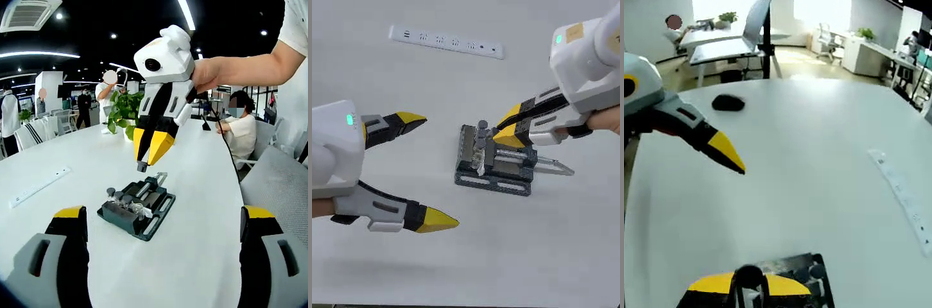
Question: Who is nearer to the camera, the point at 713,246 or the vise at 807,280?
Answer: the vise at 807,280

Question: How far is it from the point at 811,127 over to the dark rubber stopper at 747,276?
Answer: approx. 44.7cm

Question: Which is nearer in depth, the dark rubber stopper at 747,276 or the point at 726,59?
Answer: the dark rubber stopper at 747,276

